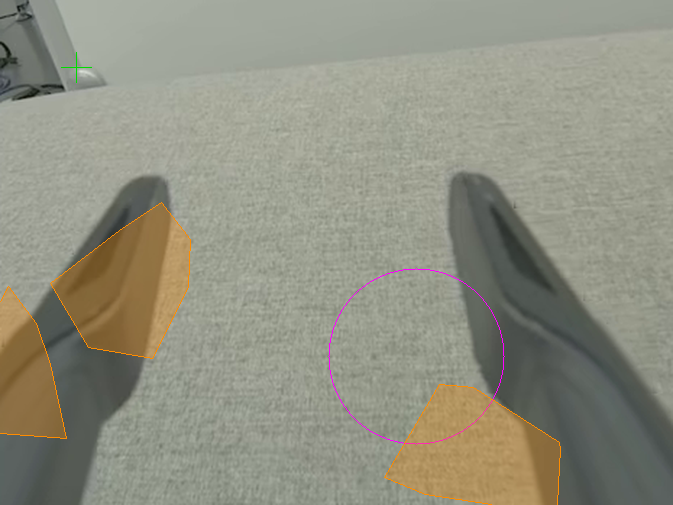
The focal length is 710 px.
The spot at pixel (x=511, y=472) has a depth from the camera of 19.7 cm.
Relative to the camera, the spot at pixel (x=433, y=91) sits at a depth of 35.0 cm.
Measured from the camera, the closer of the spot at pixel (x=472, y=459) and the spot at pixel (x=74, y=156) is the spot at pixel (x=472, y=459).
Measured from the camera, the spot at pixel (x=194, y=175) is 31.8 cm away.
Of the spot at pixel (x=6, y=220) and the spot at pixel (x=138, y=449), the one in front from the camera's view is the spot at pixel (x=138, y=449).
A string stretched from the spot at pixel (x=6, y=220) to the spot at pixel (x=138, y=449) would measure 15.5 cm.
